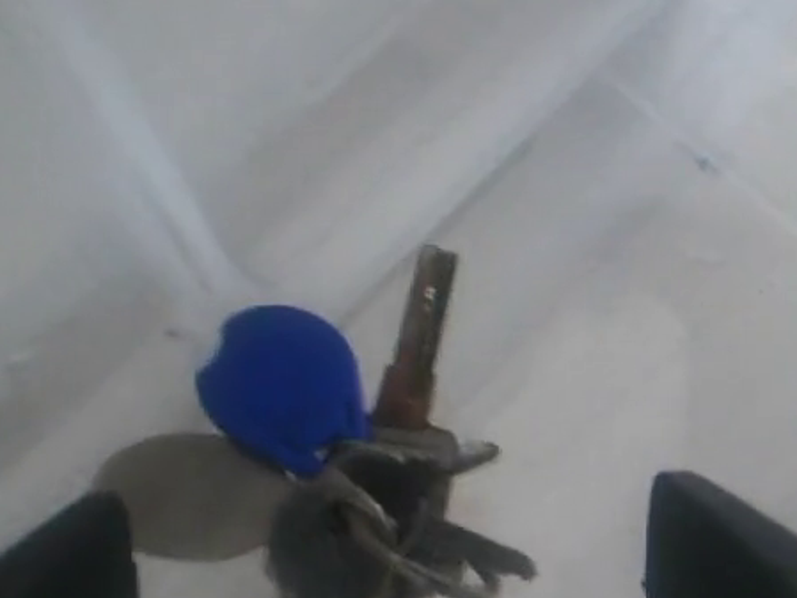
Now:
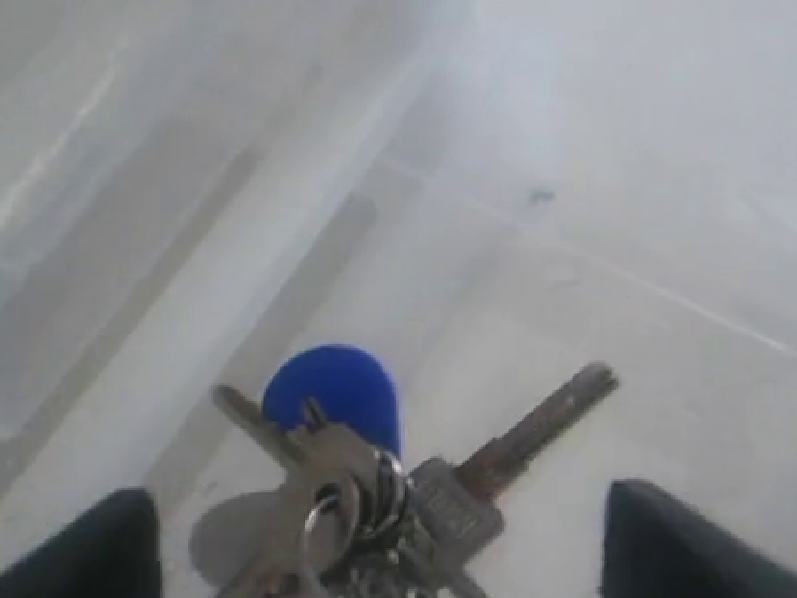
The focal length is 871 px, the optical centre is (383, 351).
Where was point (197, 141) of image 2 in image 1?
[350, 32]
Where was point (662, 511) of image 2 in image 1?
on the gripper
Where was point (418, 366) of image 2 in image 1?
[532, 336]
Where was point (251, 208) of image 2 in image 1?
[391, 120]
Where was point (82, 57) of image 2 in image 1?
out of view
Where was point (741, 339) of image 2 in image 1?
out of view
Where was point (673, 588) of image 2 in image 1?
on the gripper
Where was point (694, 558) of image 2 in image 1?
on the gripper
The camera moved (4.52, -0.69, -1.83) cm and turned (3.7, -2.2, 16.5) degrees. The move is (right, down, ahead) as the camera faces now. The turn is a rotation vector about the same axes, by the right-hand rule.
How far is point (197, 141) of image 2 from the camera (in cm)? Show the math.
Match in image 1: (350, 32)
Lens distortion: small
With the camera's turn undone = (350, 32) rotated by (-3.7, 2.2, -16.5) degrees = (304, 111)
Disparity in x = 304 - 197 = 107 px
Pixels from centre = 304 - 383 = -79 px
Depth = (focal length * move right - pixels from centre * move ahead) / disparity = (871 * 4.52 - (-79) * (-1.83)) / 107 = (3936.92 - 144.57) / 107 = 3792.35 / 107 = 35.4 cm
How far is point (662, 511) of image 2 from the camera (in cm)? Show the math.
Match in image 1: it moves with the camera, so can't triangulate
Estimated depth ≈ 10.7 cm
